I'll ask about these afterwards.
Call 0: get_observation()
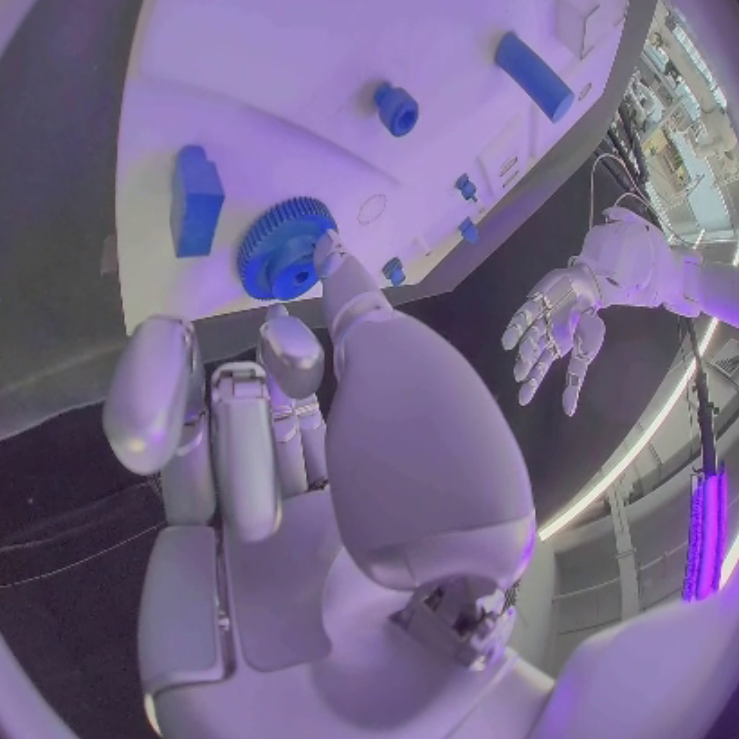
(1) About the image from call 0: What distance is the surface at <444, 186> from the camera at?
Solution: 7.0 inches
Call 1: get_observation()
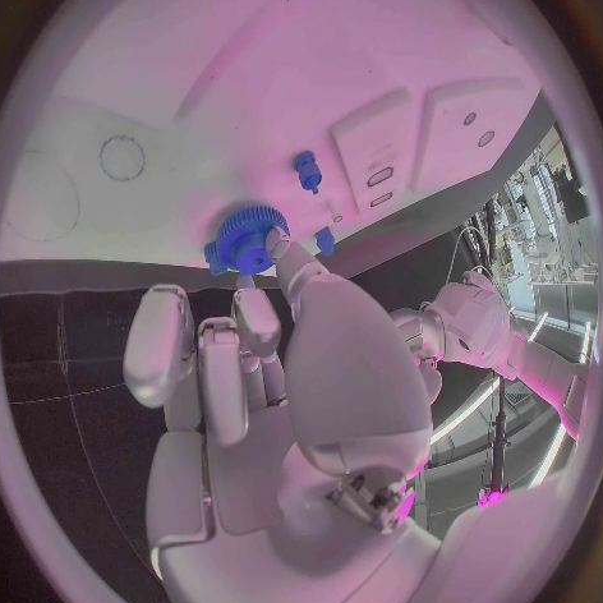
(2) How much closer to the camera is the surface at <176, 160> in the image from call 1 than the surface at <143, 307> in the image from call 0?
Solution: 1.0 inches
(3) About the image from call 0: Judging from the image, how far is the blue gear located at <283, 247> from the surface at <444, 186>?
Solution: 5.8 inches
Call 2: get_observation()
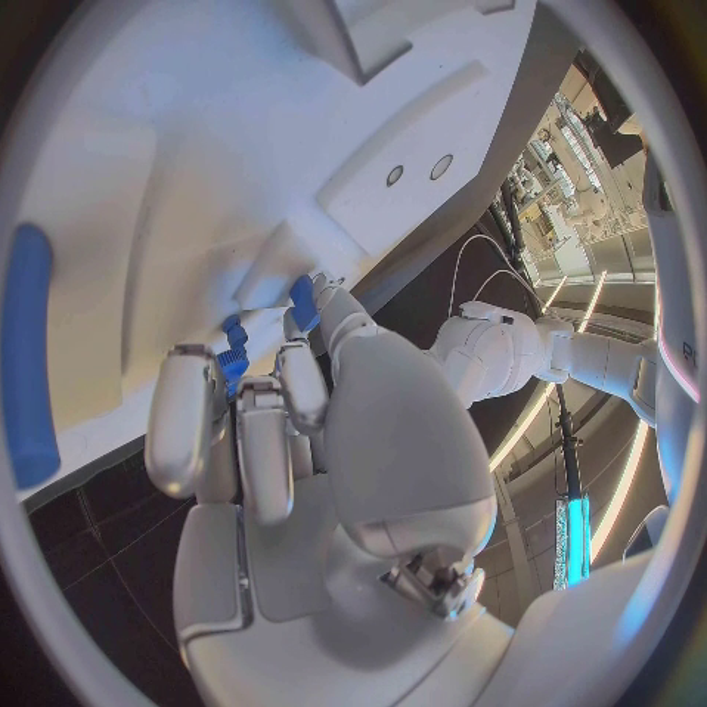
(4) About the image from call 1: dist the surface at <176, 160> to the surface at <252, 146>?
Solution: 1.6 inches
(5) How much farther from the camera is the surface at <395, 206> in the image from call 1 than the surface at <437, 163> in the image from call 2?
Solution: 3.0 inches
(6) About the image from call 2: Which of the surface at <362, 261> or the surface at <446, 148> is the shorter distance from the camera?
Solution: the surface at <446, 148>
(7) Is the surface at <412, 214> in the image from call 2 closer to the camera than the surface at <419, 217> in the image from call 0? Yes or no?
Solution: yes
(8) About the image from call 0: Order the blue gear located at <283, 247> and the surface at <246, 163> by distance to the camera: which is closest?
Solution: the surface at <246, 163>
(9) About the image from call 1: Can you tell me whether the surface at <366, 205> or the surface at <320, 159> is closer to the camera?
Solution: the surface at <320, 159>
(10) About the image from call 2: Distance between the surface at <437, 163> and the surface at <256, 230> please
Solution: 4.9 inches
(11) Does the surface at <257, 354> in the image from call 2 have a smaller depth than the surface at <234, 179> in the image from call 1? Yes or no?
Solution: no
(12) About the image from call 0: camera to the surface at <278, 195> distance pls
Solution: 3.8 inches
